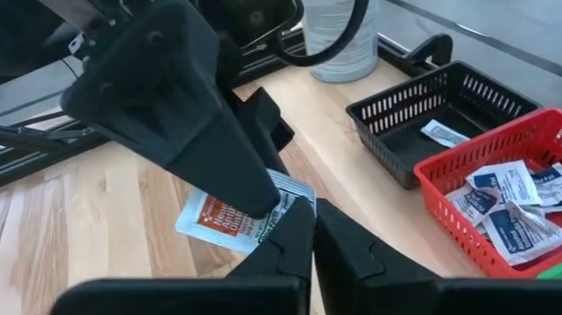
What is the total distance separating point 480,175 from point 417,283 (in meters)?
0.318

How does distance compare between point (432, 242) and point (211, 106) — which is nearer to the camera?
point (211, 106)

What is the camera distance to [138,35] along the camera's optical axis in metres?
0.109

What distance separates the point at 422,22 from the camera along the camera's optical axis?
91.00 inches

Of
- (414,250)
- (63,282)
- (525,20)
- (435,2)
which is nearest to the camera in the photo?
(414,250)

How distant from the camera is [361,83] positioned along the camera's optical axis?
1.566ft

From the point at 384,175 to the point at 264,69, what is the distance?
287 millimetres

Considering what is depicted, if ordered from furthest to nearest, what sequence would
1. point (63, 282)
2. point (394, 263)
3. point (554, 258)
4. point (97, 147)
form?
point (97, 147)
point (63, 282)
point (554, 258)
point (394, 263)

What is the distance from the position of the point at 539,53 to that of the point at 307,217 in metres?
2.352

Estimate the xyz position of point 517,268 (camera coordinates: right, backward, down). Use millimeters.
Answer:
(185, -253, 87)

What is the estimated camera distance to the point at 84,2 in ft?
0.351

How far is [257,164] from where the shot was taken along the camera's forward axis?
106mm

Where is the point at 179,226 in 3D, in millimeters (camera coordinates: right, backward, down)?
(-34, -111, 23)

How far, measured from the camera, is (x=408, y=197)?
1.084 ft

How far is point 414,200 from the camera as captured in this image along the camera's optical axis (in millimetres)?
327

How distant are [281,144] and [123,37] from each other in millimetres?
135

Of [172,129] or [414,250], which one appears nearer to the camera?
[172,129]

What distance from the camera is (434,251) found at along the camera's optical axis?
0.288 meters

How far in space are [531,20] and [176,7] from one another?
2.700 metres

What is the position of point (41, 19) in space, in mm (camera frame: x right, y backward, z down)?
(-84, -112, -48)

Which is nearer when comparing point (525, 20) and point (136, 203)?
point (136, 203)

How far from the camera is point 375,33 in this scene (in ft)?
1.494

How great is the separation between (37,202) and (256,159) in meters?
0.466
